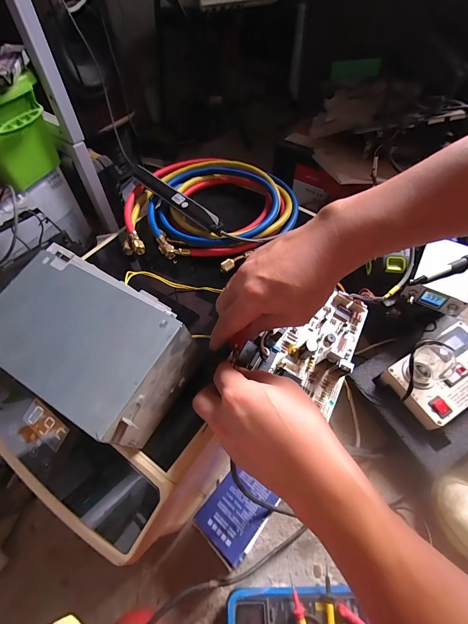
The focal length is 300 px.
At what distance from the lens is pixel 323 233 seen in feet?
0.785

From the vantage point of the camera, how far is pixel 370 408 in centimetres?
58.2

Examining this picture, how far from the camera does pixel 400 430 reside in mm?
520

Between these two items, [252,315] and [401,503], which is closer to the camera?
[252,315]

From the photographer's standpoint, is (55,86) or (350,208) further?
(55,86)

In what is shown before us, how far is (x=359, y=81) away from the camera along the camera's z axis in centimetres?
72.7

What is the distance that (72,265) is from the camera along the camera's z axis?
28.8 cm

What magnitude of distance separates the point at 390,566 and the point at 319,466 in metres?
0.064

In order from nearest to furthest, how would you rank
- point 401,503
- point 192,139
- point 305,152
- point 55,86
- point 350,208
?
point 350,208 < point 401,503 < point 55,86 < point 305,152 < point 192,139

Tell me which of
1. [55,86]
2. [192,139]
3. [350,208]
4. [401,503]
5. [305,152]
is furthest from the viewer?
[192,139]

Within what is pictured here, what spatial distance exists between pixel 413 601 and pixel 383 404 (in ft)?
1.331

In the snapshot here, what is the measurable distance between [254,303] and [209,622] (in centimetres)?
49.9

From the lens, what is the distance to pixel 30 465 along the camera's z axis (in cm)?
31.7

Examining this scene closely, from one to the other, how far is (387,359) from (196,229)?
0.444 m

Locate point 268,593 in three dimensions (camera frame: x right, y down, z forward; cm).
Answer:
(5.0, 40.4, 42.8)

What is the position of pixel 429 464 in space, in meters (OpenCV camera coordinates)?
(0.323, 0.253, 0.494)

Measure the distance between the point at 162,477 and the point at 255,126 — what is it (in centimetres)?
143.8

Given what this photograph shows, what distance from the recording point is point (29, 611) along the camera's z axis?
459 mm

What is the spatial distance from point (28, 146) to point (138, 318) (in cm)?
58.9

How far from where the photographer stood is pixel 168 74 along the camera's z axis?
122.0 centimetres

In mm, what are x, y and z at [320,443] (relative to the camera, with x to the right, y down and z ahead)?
(61, 94, 212)

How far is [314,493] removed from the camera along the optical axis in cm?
19.9

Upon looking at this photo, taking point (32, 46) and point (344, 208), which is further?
point (32, 46)
